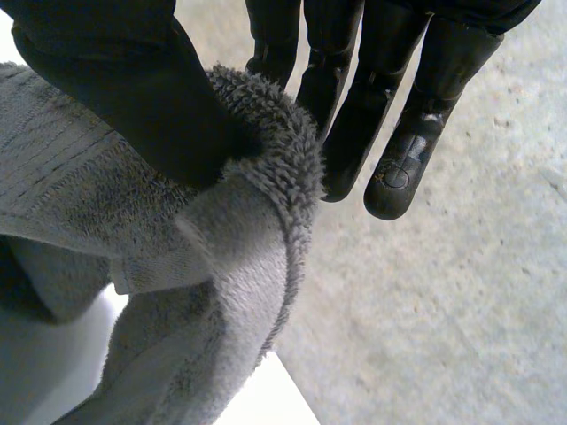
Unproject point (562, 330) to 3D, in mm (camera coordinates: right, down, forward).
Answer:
(445, 192, 547)

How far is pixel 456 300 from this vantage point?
0.59 meters

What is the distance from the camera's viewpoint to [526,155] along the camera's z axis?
57.7 centimetres

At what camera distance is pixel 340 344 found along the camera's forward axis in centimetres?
63.7

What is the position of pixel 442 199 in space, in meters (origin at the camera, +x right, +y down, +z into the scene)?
(0.283, -0.017, 0.607)

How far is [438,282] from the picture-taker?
1.968ft

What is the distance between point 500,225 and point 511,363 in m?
0.23

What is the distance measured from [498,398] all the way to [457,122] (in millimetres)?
466

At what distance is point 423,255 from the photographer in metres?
0.61

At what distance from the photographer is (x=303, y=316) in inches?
25.91

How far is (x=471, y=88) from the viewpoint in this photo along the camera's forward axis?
1.990ft

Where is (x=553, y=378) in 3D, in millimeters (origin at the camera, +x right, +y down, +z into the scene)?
(430, 267, 546)

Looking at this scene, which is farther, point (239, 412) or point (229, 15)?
point (229, 15)

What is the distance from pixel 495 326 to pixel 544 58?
45.4cm

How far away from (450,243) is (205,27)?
0.66 m

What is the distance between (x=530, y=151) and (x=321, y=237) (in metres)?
0.38

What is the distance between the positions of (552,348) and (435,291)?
18.9 centimetres

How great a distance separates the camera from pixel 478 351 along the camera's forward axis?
576mm

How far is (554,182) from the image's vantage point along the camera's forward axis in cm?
56.3
